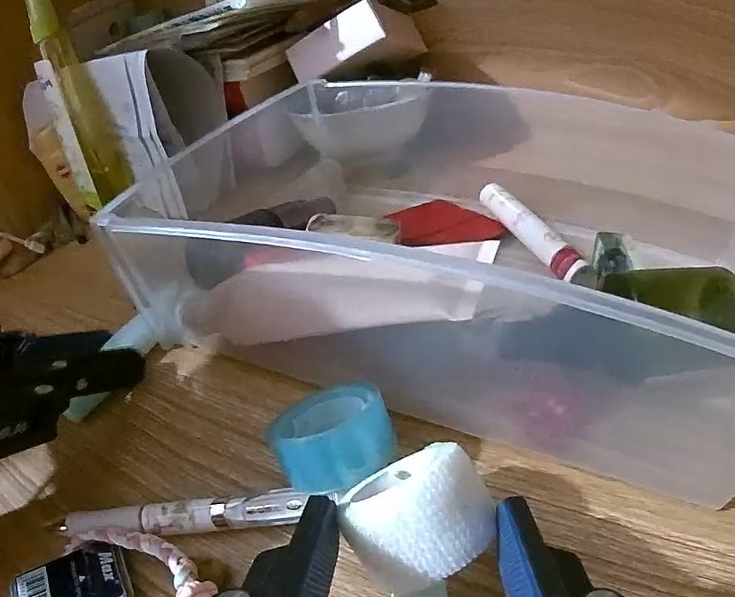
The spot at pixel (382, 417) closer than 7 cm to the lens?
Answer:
No.
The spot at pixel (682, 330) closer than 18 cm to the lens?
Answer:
Yes.
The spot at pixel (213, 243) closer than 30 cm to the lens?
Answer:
Yes.
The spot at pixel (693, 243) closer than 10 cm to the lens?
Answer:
No.
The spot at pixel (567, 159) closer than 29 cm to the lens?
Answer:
Yes.
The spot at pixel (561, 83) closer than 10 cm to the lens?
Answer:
No.
